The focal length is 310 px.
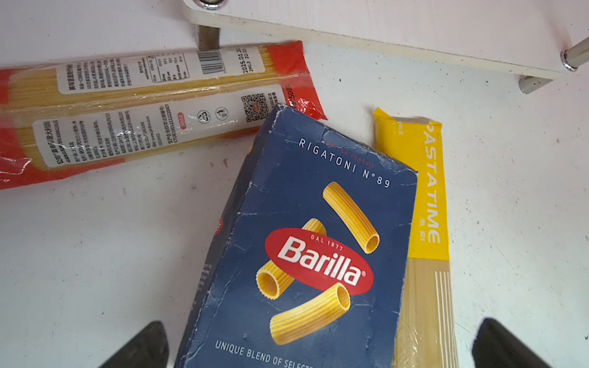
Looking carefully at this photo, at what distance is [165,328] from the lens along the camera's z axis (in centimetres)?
25.9

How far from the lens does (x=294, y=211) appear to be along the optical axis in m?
0.233

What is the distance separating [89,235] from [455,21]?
411 mm

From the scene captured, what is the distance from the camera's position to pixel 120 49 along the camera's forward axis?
294mm

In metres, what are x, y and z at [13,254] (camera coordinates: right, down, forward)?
(-0.200, 0.046, 0.244)

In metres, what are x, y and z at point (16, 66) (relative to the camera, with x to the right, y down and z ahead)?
(-0.226, -0.091, 0.269)

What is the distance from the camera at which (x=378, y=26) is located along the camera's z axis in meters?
0.300

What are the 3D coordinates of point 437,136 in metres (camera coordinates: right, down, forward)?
(0.164, -0.051, 0.340)

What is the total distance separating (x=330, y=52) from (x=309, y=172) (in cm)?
17.9

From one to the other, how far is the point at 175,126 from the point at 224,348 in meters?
0.162

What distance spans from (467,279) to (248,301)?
0.261 m

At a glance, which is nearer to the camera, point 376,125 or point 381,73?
point 376,125

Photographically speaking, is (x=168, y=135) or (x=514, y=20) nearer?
(x=168, y=135)

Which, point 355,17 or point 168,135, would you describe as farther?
point 355,17

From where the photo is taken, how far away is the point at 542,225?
15.39 inches

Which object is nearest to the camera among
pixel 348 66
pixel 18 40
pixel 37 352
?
pixel 37 352

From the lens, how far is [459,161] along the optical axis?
37.5 centimetres

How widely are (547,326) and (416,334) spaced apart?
207mm

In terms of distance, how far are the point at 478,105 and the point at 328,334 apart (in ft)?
1.170

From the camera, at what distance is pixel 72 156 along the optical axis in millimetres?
245

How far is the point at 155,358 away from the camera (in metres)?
0.095

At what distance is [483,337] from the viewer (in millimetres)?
89

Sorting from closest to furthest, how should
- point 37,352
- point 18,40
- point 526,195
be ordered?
point 37,352 → point 18,40 → point 526,195
